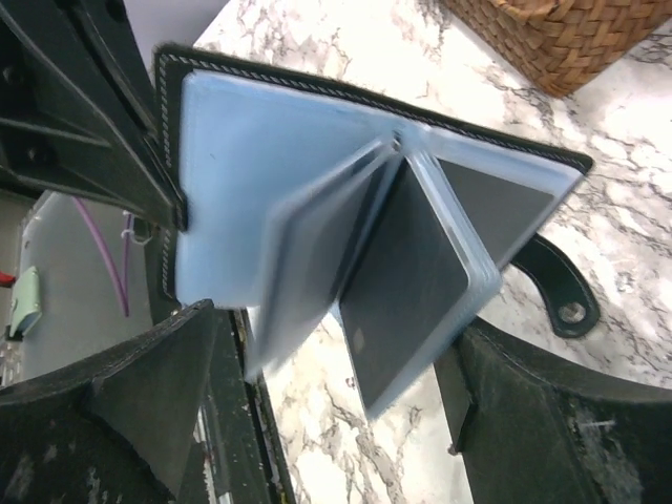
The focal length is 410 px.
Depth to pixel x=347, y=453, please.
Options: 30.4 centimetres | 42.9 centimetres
30.4 centimetres
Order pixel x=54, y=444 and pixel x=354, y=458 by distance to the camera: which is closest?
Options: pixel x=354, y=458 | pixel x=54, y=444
pixel x=54, y=444
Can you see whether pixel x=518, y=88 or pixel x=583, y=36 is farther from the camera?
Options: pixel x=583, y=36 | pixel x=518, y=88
pixel x=518, y=88
